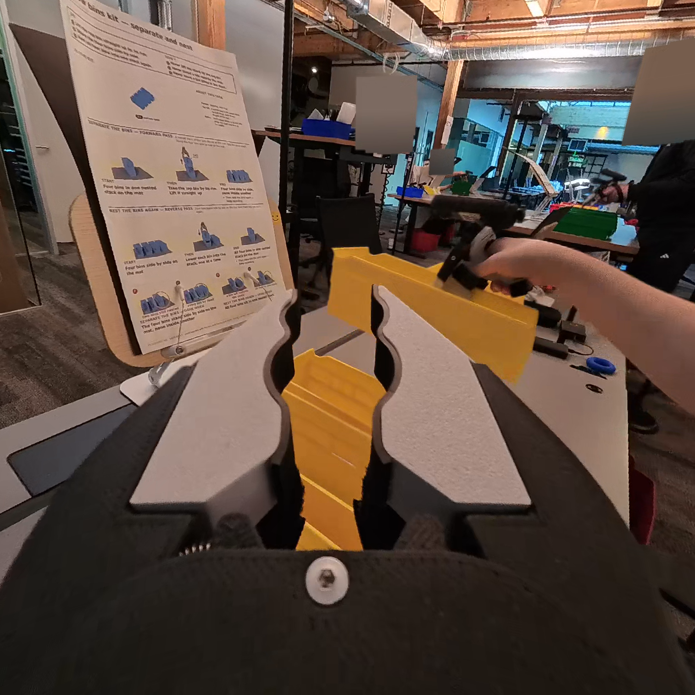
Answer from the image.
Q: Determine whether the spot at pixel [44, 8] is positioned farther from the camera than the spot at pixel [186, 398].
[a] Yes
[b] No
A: a
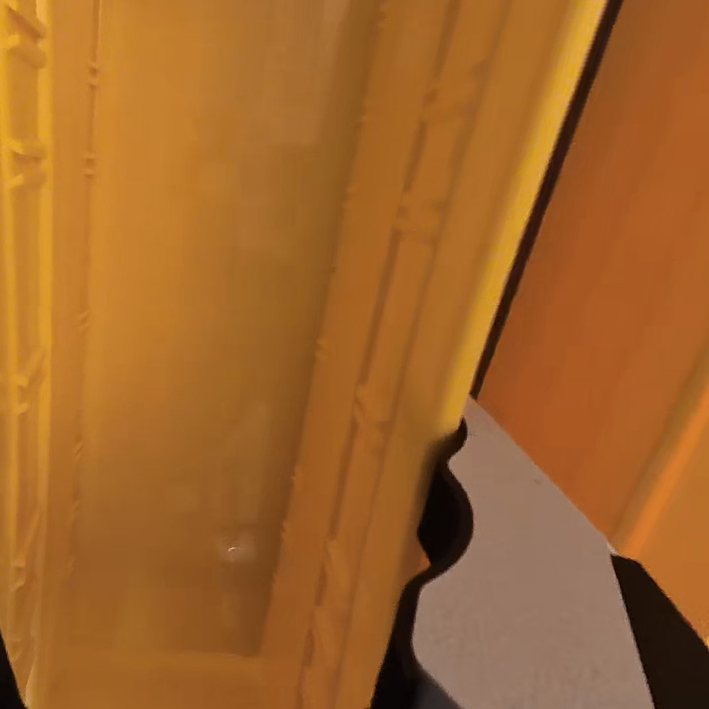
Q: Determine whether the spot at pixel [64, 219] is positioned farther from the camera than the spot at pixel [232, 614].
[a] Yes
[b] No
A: b
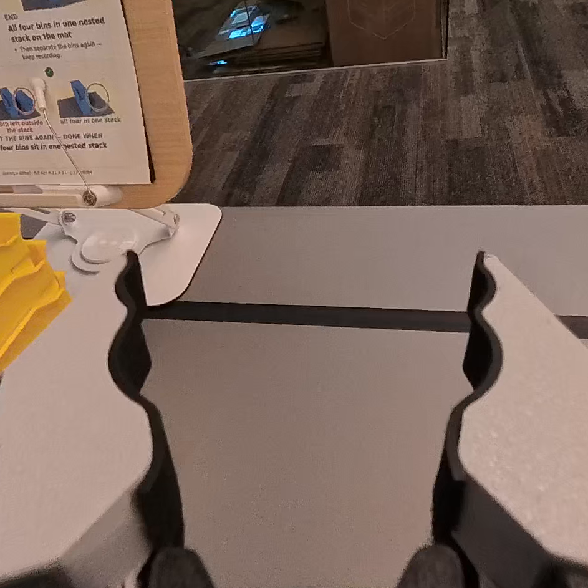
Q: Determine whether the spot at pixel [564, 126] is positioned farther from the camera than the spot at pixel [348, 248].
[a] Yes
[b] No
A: a
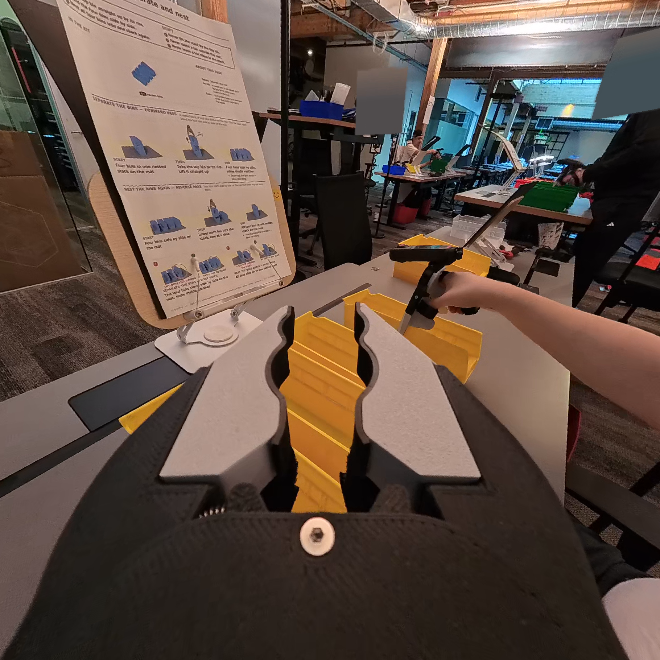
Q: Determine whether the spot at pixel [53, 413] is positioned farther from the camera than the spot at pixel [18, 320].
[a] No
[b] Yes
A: a
